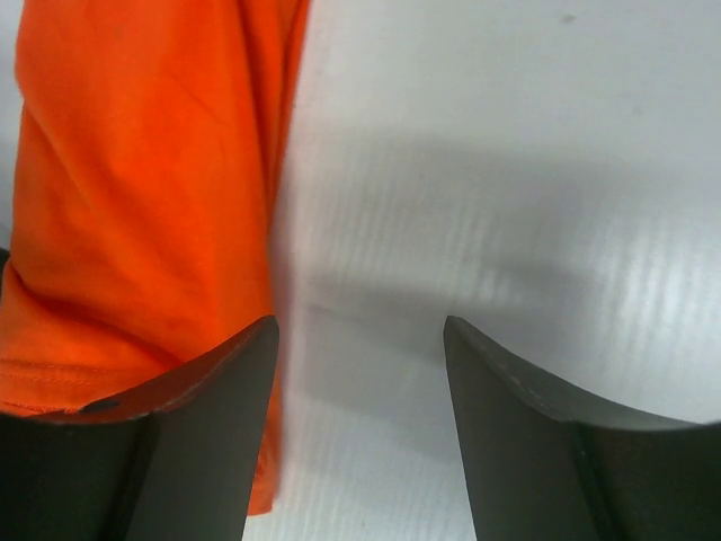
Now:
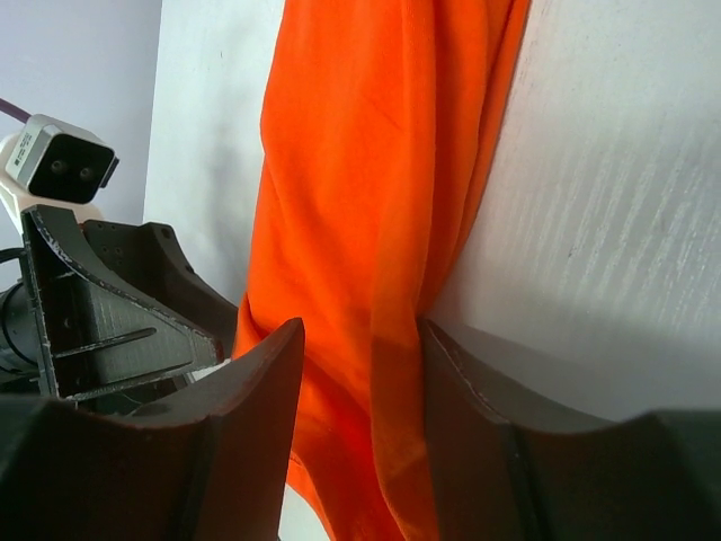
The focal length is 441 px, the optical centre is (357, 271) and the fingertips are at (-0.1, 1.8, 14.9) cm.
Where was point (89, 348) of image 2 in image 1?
out of view
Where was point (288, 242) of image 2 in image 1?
[76, 207]
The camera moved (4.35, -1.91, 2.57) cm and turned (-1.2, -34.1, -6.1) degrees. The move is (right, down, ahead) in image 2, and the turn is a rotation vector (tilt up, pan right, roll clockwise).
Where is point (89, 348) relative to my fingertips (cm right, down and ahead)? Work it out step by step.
In image 1: out of view, so can't triangulate
Estimated depth ≈ 21.4 cm
Right of the camera = (x - centre x) · depth / focal length = (89 - 357) · 21.4 / 441 = -13.0 cm
Down from the camera = (y - centre y) · depth / focal length = (348 - 271) · 21.4 / 441 = 3.7 cm
From the fingertips = (right, down, depth) - fingertips = (-13.0, 3.7, 21.4) - (-0.1, 1.8, 14.9) = (-12.9, 1.9, 6.5) cm
Between the fingers? no
